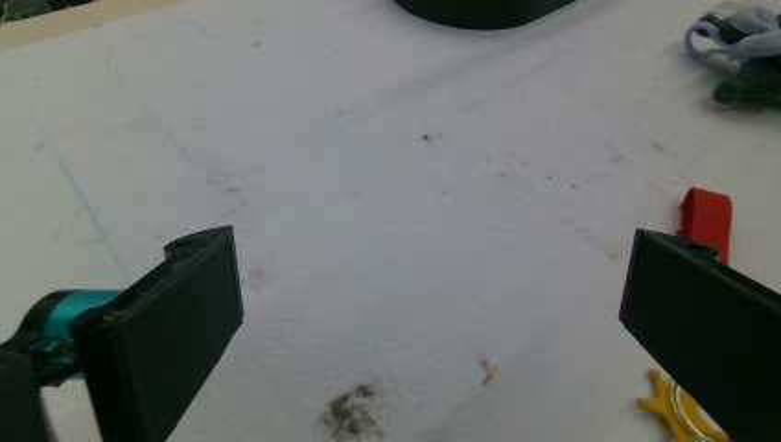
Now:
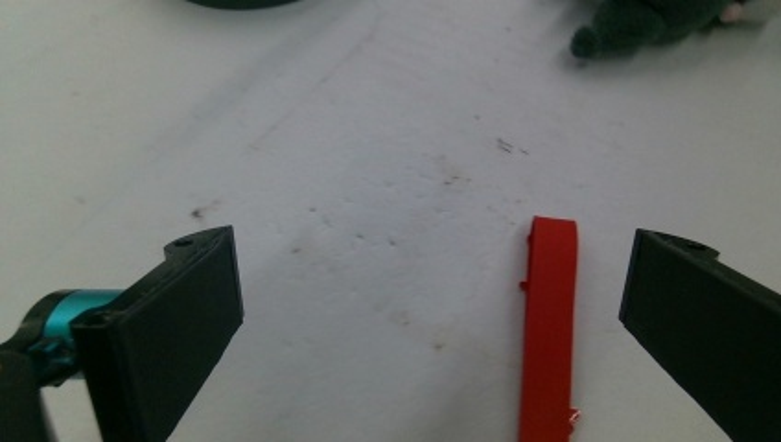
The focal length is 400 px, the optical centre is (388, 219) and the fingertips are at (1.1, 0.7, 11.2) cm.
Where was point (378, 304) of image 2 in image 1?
[566, 220]
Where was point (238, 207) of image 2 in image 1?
[457, 140]
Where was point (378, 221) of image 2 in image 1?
[563, 172]
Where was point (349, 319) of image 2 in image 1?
[543, 224]
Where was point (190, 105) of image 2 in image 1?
[417, 75]
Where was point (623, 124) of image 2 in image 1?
[755, 153]
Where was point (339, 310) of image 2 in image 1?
[536, 217]
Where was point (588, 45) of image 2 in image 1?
[731, 92]
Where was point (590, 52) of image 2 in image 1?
[731, 98]
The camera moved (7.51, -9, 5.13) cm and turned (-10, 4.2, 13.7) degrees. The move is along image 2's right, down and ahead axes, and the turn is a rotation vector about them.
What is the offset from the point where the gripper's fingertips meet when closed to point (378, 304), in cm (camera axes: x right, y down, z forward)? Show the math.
Match in image 1: (566, 220)
Lens distortion: small
Without the rotation = (566, 220) rotated by (10, -4.2, -13.7) degrees = (523, 112)
Parallax in y = 112 - 304 = -192 px
Pixels from centre = 112 - 219 = -107 px
Depth = (focal length · move down - pixels from centre · move ahead) / parallax = (400 · (-9) - (-107) · 5.13) / (-192) = (-3600 - (-548.91)) / (-192) = -3051.09 / (-192) = 15.9 cm
Right of the camera = (x - centre x) · depth / focal length = (378 - 388) · 15.9 / 400 = -0.4 cm
Down from the camera = (y - centre y) · depth / focal length = (304 - 219) · 15.9 / 400 = 3.4 cm
From the fingertips = (right, down, depth) - fingertips = (-0.4, 3.4, 15.9) - (1.1, 0.7, 11.2) = (-1.5, 2.7, 4.7) cm
Between the fingers? no
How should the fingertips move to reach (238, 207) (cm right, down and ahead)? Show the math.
Match in image 1: (457, 140)
Lens distortion: small
Without the rotation = (457, 140) rotated by (10, -4.2, -13.7) degrees = (400, 54)
Parallax in x = 400 - 238 = 162 px
Pixels from centre = 400 - 388 = 12 px
Depth = (focal length · move right - pixels from centre · move ahead) / parallax = (400 · 7.51 - 12 · 5.13) / 162 = (3004 - 61.56) / 162 = 2942.44 / 162 = 18.2 cm
Right of the camera = (x - centre x) · depth / focal length = (238 - 388) · 18.2 / 400 = -6.8 cm
Down from the camera = (y - centre y) · depth / focal length = (207 - 219) · 18.2 / 400 = -0.5 cm
From the fingertips = (right, down, depth) - fingertips = (-6.8, -0.5, 18.2) - (1.1, 0.7, 11.2) = (-7.9, -1.2, 7.0) cm
Between the fingers? no
